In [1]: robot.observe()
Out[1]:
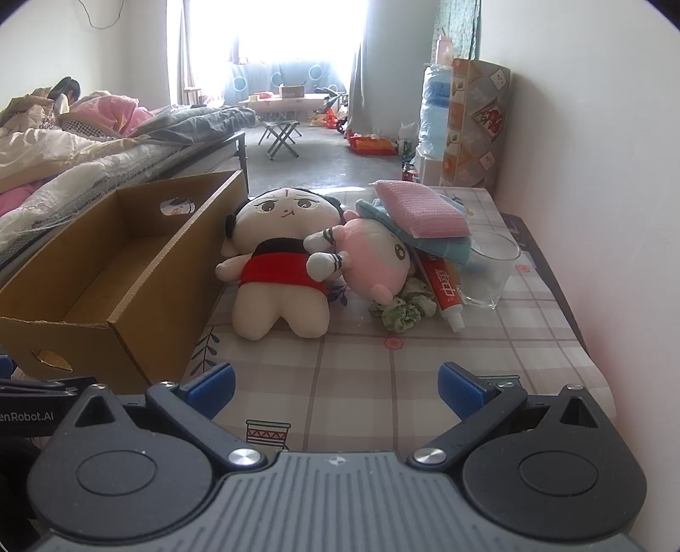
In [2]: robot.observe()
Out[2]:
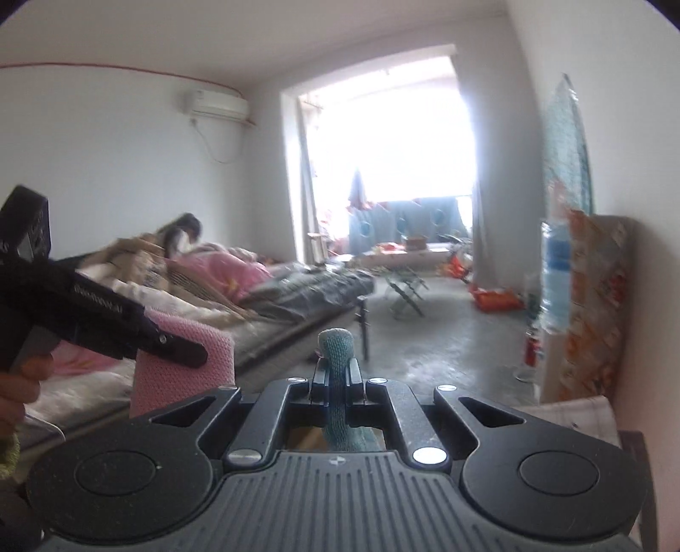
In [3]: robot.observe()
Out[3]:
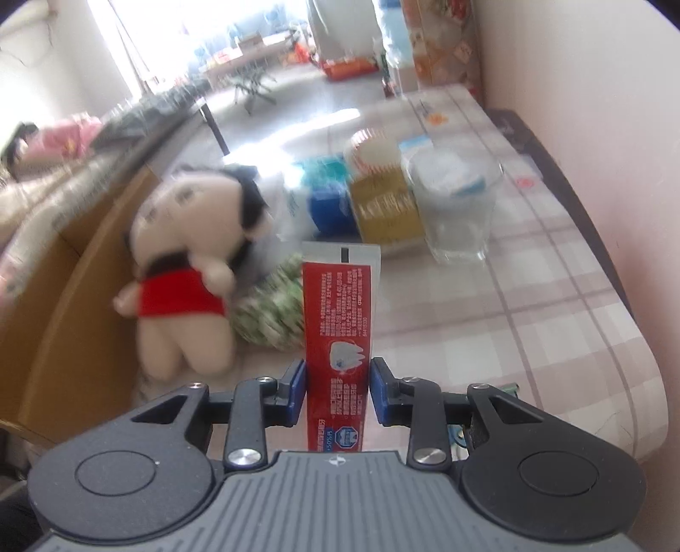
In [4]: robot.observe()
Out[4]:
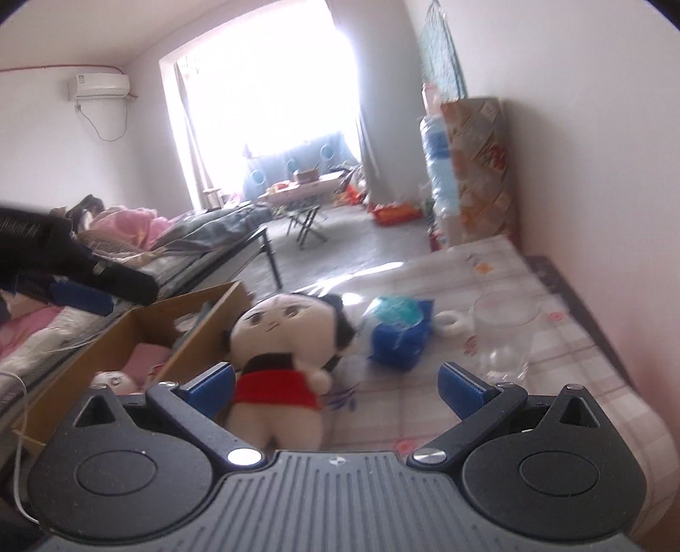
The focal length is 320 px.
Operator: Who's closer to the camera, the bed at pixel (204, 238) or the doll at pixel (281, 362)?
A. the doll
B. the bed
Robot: A
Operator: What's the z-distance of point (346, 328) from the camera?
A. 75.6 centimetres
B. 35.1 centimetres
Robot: B
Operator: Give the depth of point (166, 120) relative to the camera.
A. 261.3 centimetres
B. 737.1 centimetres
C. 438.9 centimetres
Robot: A
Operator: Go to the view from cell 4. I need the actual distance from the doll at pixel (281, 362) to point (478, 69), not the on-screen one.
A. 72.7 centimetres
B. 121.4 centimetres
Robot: B
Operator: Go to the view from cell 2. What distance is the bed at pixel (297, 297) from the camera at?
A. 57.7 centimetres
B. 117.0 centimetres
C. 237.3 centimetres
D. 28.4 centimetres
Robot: B
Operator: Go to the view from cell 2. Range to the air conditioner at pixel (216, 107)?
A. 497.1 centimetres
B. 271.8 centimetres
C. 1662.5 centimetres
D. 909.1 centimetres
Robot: B
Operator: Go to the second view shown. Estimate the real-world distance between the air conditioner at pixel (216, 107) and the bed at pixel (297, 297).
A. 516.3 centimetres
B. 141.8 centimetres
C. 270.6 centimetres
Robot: C
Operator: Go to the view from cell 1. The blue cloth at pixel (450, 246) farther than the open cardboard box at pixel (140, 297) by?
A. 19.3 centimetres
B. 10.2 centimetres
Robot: B
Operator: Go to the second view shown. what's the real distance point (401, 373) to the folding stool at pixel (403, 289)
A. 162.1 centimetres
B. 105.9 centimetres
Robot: B
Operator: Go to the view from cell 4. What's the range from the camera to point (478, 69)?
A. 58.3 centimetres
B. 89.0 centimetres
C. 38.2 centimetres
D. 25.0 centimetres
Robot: B
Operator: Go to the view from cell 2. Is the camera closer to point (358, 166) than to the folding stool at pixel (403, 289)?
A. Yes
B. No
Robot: B
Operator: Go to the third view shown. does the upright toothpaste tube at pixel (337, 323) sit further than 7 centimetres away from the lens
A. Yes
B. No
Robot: A
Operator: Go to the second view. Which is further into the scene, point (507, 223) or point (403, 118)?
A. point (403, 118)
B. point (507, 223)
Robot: A
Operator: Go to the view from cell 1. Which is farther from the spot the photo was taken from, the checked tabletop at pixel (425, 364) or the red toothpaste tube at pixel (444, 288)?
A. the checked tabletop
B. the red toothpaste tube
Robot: B
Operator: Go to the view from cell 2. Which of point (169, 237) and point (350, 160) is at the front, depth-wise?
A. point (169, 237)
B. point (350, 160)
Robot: A
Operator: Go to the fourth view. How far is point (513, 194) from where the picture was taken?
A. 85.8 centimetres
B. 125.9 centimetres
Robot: A
